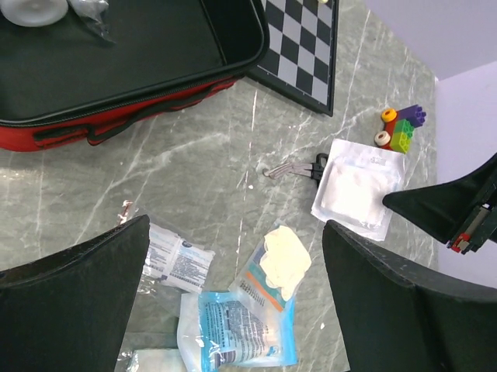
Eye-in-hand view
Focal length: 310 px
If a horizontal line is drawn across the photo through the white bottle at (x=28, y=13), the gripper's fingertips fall below it.
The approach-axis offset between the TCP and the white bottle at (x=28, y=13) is 174 mm.
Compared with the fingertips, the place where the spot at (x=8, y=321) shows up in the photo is lower.
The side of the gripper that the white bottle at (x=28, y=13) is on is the left.
